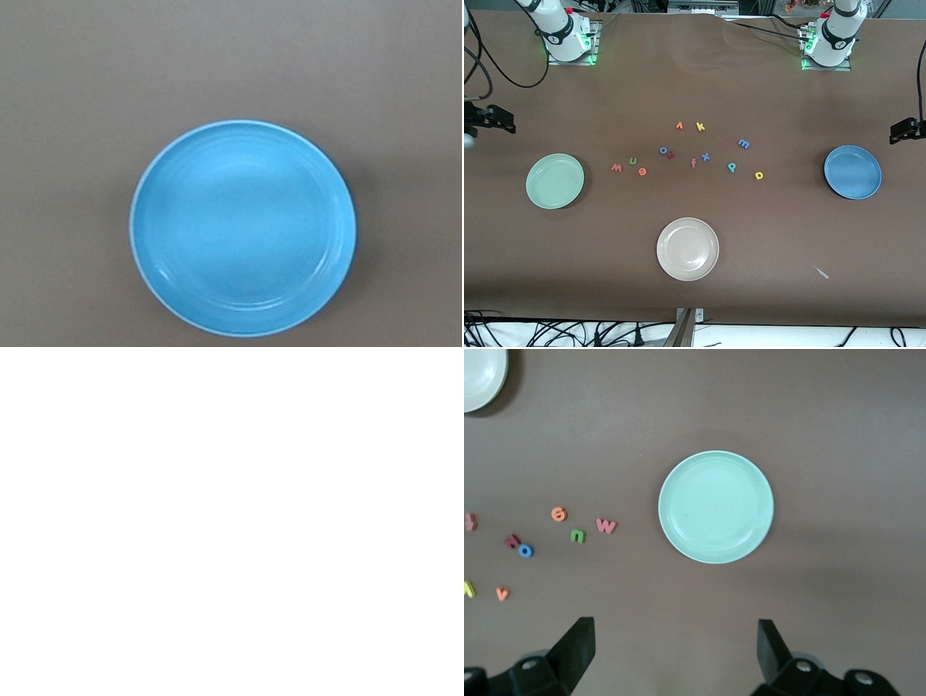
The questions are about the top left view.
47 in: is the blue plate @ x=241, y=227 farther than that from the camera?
No
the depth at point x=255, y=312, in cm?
51.5
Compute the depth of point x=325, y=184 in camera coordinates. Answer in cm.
48.9
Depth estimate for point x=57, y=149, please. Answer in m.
0.522
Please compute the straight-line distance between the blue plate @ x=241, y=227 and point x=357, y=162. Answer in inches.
4.7
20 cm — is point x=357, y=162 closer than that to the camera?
No
